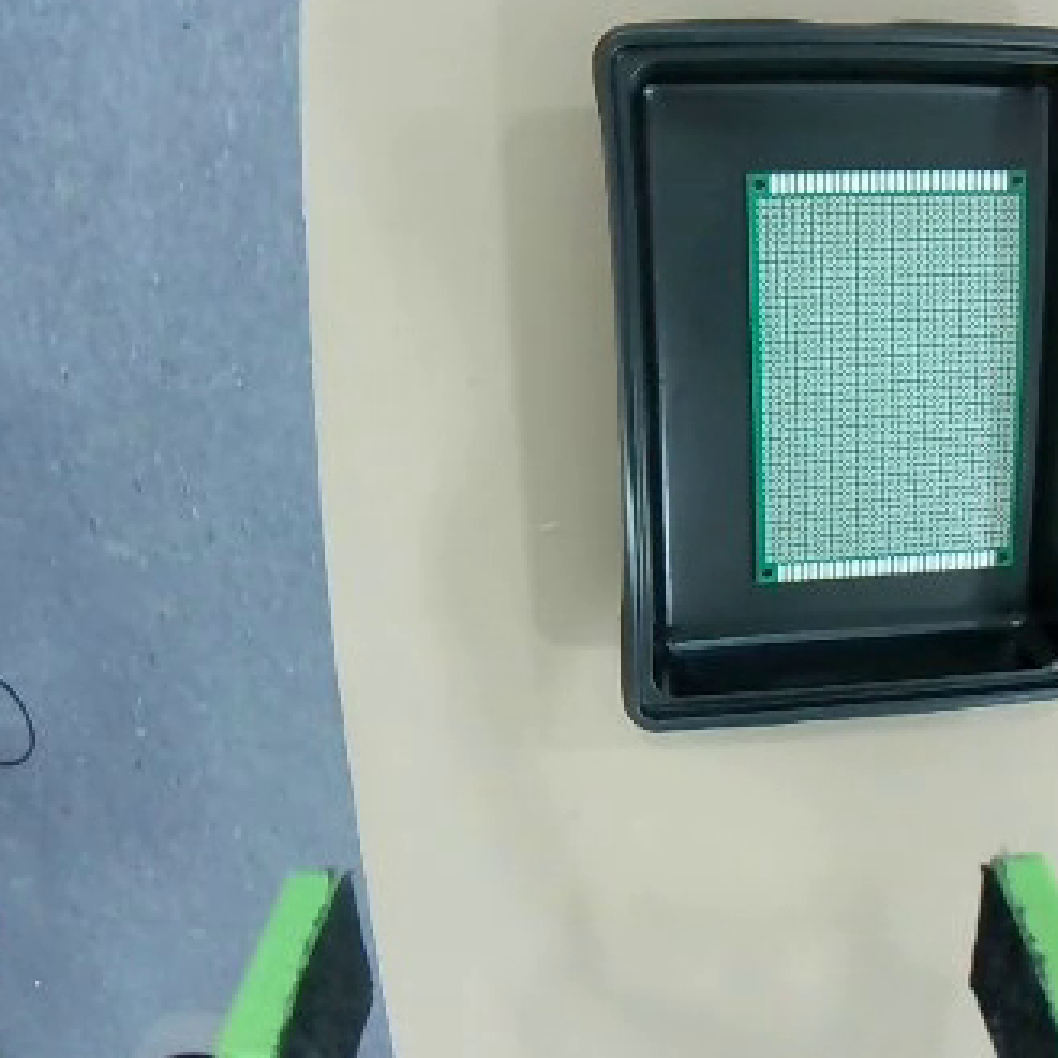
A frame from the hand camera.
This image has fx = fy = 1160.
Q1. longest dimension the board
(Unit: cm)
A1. 11.9 cm.

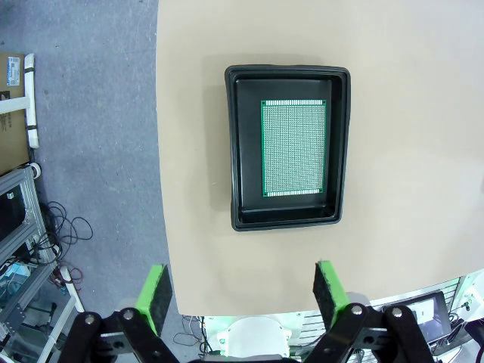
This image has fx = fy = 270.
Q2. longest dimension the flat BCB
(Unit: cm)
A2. 11.8 cm.

